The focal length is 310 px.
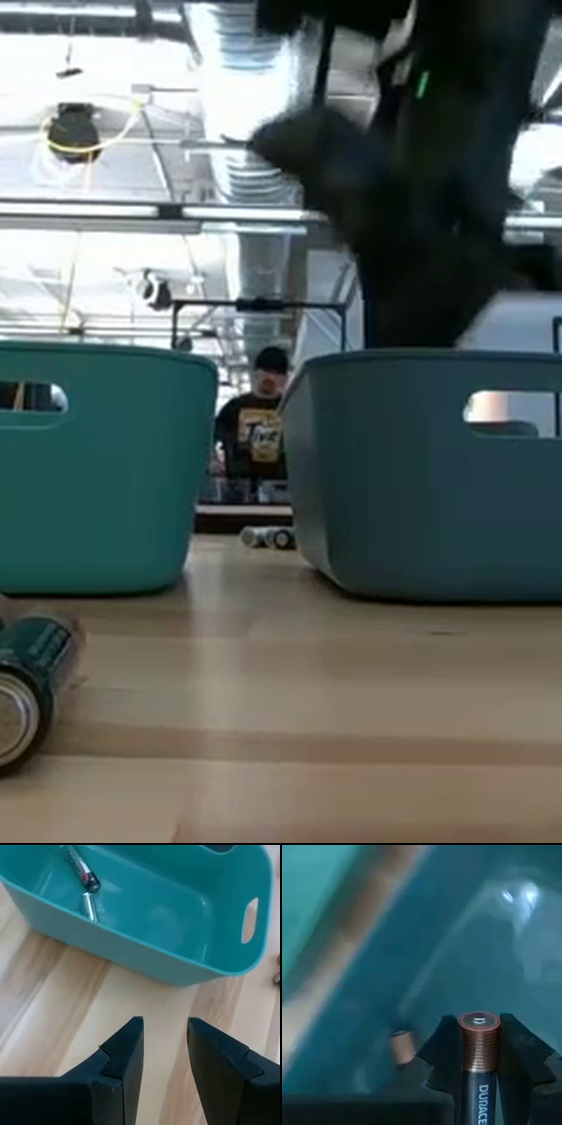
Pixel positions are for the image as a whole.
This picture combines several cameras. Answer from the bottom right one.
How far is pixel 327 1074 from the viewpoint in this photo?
6.19 inches

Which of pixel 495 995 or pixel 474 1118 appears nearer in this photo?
pixel 474 1118

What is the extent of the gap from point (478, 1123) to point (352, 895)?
0.140 m

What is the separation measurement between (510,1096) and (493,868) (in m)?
0.117

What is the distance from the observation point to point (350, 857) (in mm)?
166

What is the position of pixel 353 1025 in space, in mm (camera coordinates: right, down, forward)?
(-32, 19, 148)

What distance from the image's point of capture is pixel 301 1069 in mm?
127

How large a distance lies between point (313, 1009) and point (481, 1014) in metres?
0.133

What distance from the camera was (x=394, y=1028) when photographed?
18.5 centimetres

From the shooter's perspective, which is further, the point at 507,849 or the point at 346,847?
the point at 346,847

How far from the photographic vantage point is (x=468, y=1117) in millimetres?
95

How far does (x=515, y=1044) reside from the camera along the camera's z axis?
80 millimetres

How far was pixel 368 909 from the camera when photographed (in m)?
0.183

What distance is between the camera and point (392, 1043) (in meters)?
0.181

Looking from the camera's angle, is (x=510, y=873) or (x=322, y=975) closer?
(x=510, y=873)

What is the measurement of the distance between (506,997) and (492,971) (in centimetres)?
1.7

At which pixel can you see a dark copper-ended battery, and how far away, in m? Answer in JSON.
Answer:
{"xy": [478, 1091], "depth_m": 0.092}

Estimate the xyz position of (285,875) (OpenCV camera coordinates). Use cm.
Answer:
(-8.1, -6.5, 18.8)
